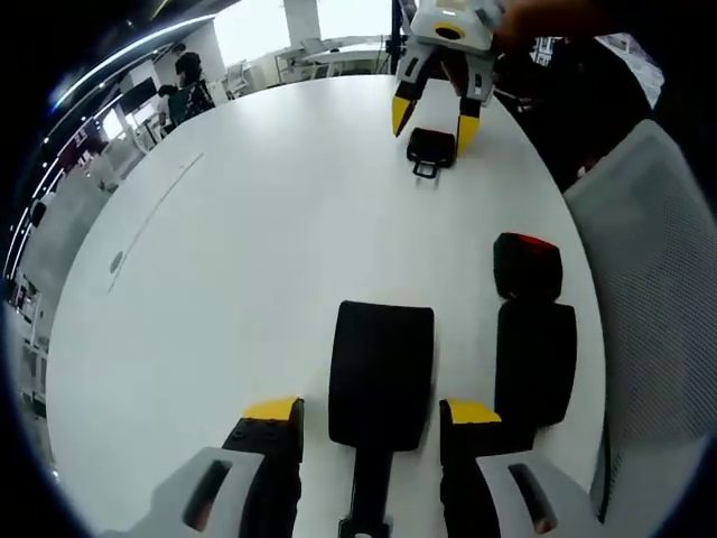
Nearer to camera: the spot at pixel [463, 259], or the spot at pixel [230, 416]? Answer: the spot at pixel [230, 416]
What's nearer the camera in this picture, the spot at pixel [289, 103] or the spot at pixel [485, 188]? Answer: the spot at pixel [485, 188]
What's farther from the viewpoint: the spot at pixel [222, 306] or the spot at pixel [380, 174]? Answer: the spot at pixel [380, 174]
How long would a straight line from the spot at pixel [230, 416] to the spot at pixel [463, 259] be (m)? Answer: 0.197 m
